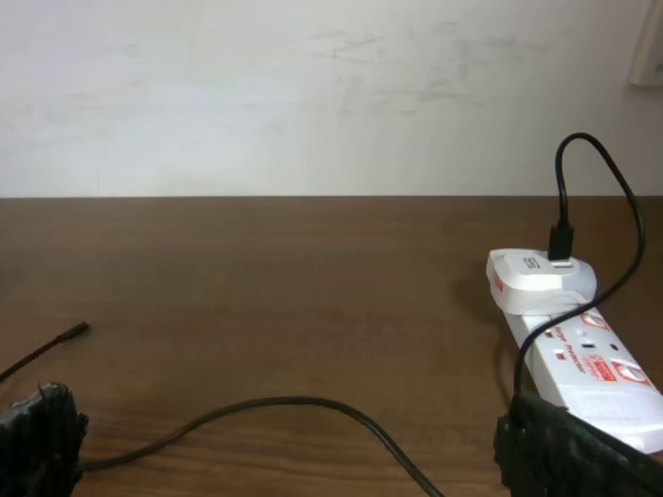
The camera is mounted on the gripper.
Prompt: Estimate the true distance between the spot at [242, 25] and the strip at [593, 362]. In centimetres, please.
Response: Around 48.8 cm

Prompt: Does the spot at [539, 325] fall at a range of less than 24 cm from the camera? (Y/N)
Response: N

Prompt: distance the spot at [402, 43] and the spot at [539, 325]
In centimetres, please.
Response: Around 35.8 cm

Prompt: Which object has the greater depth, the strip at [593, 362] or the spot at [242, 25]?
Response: The spot at [242, 25]

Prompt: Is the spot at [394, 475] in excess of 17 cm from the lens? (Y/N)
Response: Y

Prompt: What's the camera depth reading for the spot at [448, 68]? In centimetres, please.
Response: Around 54.4 cm

